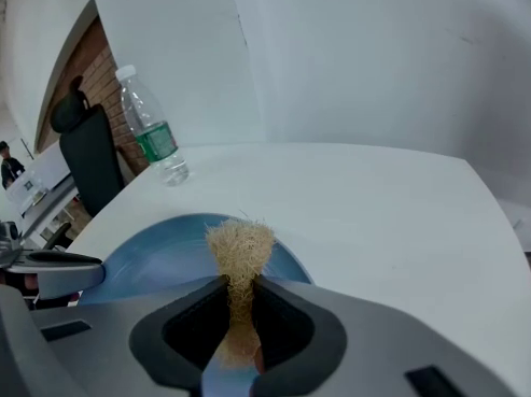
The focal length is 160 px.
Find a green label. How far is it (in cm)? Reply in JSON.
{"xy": [156, 142], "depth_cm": 25.0}
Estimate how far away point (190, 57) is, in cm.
28.1
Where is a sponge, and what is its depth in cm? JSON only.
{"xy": [240, 245], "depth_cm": 10.0}
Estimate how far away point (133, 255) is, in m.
0.176
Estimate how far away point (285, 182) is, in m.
0.243
